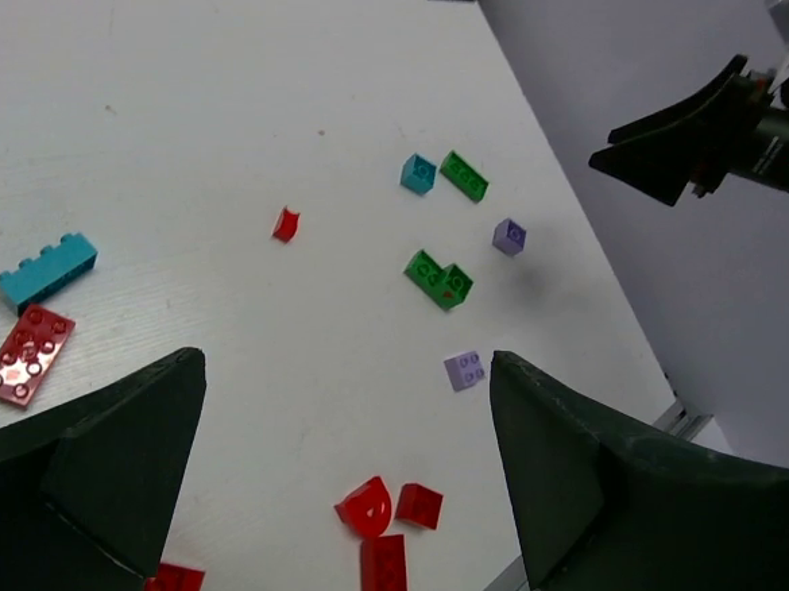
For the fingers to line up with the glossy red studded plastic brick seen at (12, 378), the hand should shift 0.22 m to the left.
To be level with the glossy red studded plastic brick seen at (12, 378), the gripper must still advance 0.09 m.
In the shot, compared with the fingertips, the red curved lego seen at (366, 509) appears lower.
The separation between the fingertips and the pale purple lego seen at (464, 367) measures 0.41 m.
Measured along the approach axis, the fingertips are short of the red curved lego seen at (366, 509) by 0.06 m.
